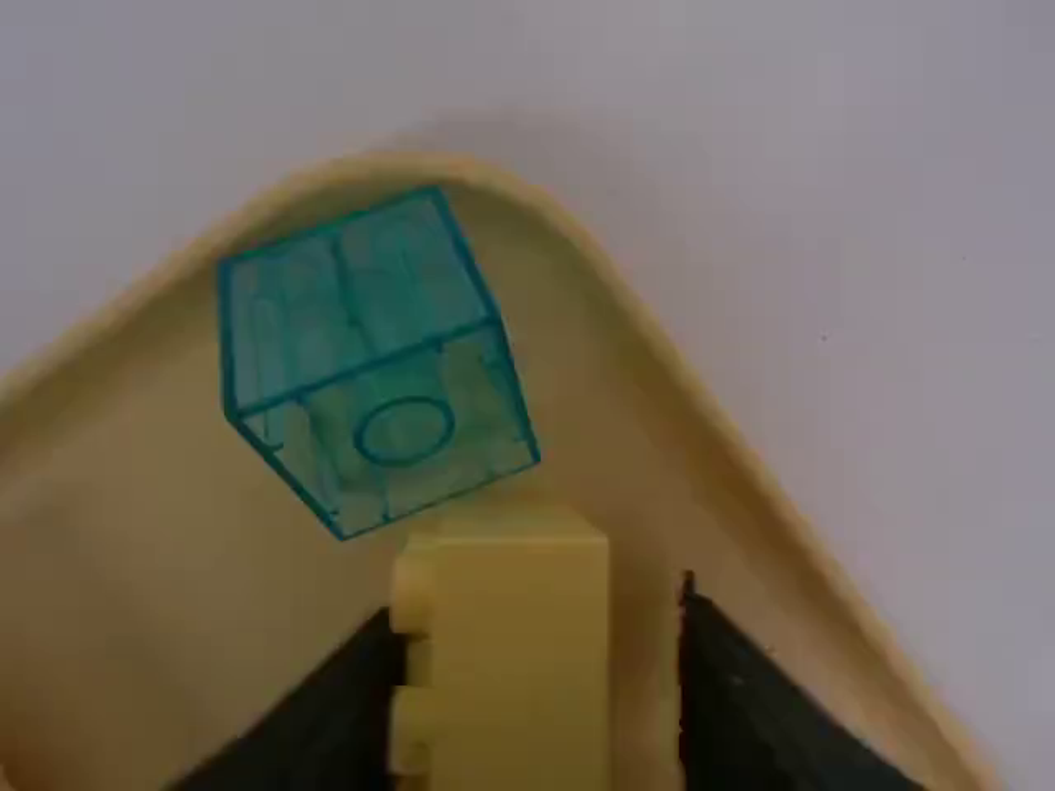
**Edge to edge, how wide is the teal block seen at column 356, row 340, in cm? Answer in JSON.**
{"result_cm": 3.3}

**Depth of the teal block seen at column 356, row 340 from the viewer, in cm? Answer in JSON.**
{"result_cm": 7.6}

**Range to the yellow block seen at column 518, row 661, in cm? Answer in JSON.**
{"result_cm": 7.1}

